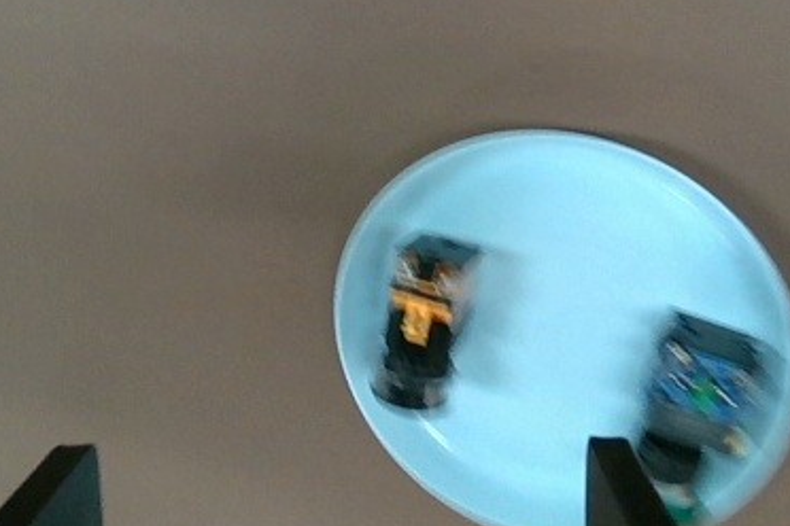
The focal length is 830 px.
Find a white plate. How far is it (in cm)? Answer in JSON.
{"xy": [599, 240], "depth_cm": 31.7}
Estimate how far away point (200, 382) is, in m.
0.41
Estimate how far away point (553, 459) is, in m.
0.35
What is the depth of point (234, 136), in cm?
36.0
